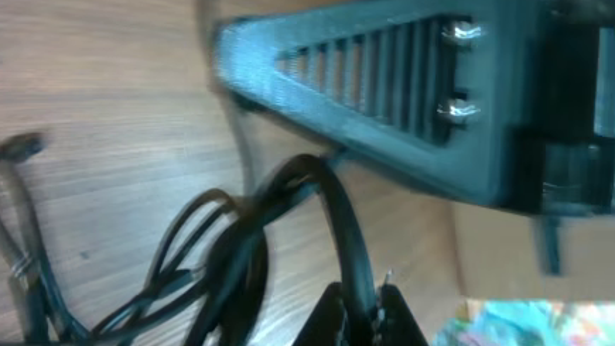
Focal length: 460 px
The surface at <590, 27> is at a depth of 4.3 inches.
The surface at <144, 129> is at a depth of 15.7 inches.
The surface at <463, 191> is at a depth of 4.6 inches.
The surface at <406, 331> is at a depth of 2.8 inches.
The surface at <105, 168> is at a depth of 14.5 inches.
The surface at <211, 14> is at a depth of 18.2 inches.
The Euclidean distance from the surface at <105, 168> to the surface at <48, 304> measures 3.9 inches.
